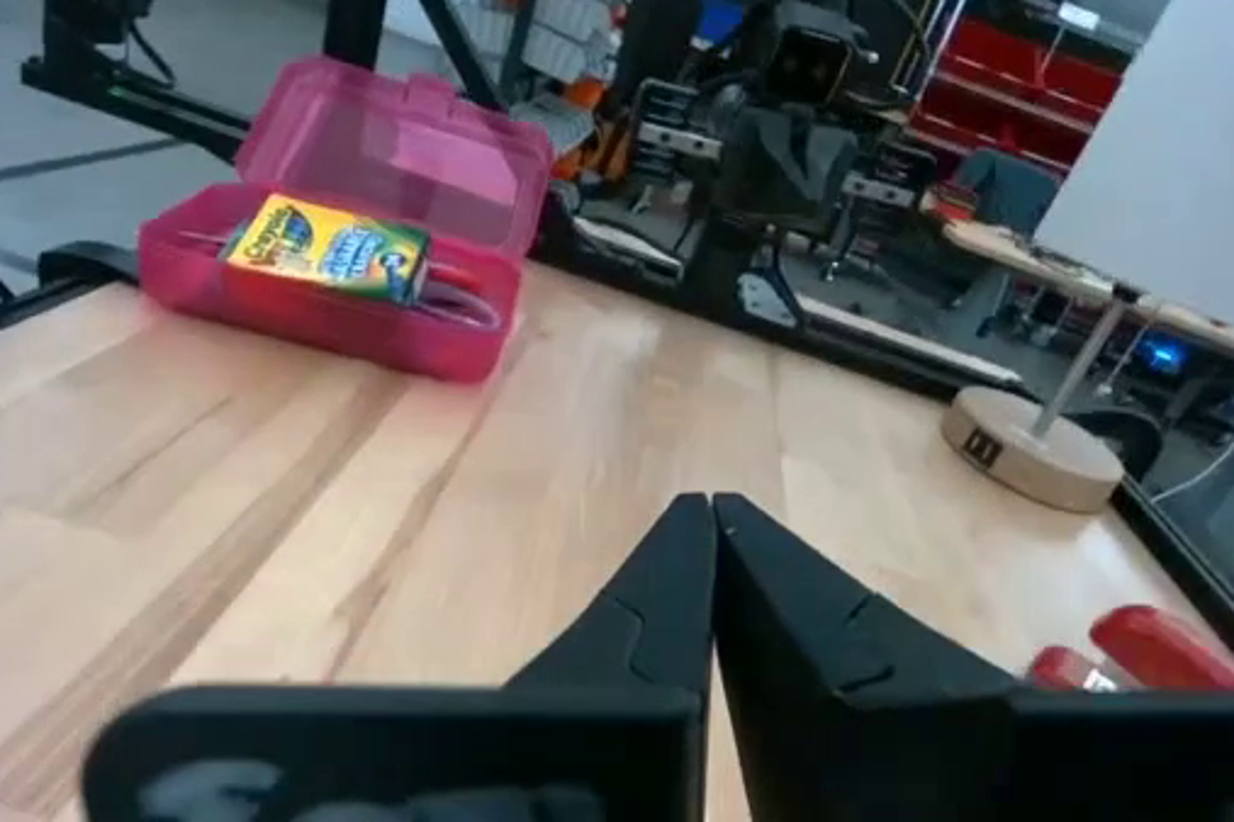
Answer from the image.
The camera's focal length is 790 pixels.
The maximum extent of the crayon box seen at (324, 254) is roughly 10.6 cm.
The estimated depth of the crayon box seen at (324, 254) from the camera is 46.2 cm.
